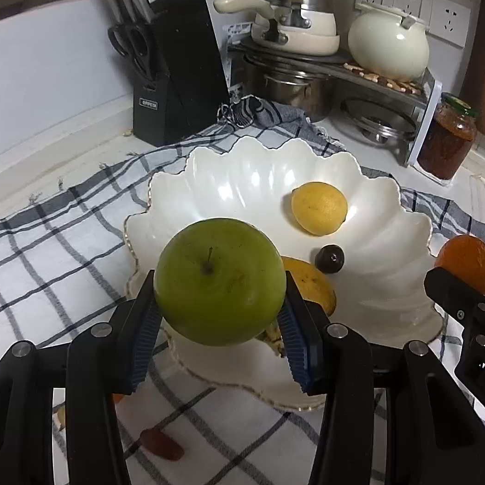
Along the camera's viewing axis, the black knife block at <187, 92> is 40.5cm out.
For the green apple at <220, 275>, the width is 4.5cm.
